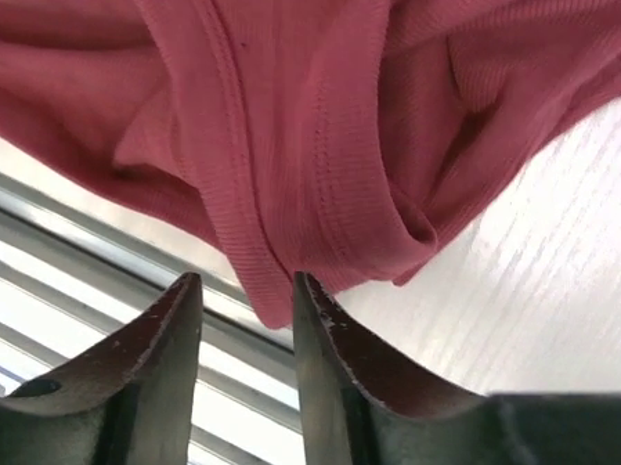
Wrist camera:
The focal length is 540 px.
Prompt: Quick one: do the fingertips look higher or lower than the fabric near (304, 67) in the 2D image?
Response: Lower

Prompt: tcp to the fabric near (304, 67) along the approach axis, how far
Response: About 37 millimetres

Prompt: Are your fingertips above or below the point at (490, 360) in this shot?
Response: Above

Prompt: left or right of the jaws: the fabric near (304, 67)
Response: Right

